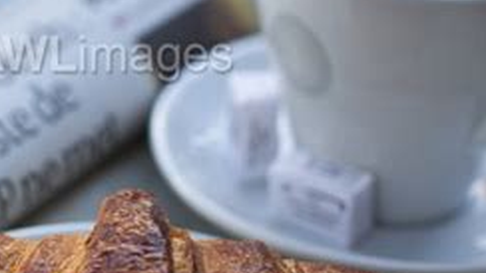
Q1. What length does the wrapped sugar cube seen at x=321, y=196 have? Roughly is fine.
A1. about 3 centimetres

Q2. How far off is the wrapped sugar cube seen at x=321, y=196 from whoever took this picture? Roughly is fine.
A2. about 70 centimetres

